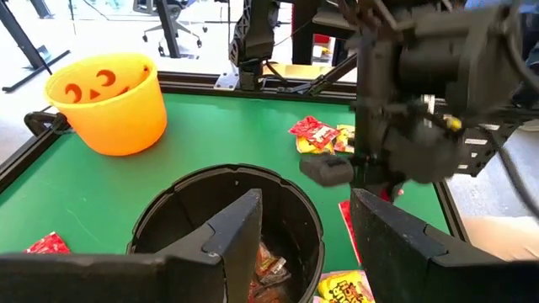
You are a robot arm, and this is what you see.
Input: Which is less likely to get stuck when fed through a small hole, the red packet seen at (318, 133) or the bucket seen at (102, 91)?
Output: The red packet
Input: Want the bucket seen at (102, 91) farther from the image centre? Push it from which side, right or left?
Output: Right
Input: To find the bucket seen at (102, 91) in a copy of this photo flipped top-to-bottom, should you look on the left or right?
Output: Left
